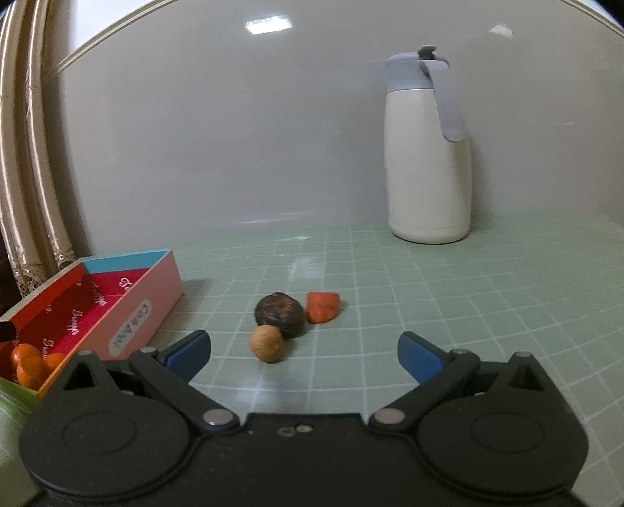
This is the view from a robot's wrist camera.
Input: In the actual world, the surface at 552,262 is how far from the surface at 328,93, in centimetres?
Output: 42.4 cm
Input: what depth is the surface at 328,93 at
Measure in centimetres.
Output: 42.2 cm
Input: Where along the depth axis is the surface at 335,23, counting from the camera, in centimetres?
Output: 36.4 cm
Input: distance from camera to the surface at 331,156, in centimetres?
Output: 46.6 cm
